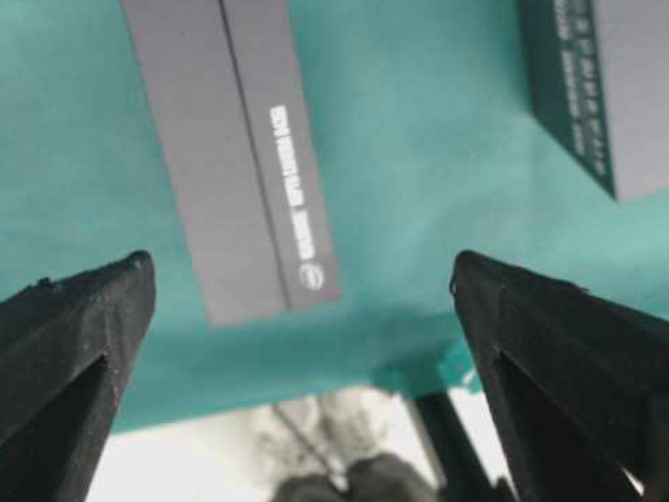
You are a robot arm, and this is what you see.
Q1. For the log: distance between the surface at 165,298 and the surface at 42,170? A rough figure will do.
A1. 9 centimeters.

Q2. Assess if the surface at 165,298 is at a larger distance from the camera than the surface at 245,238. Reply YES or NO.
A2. YES.

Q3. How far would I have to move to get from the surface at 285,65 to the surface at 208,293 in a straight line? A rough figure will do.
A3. 9 centimeters.

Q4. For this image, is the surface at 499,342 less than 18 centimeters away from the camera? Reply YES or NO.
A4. YES.

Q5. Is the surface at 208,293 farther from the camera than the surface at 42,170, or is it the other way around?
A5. The surface at 42,170.

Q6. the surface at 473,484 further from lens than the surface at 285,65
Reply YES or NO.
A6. YES.

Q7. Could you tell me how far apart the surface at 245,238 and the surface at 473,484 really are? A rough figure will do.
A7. 16 centimeters.

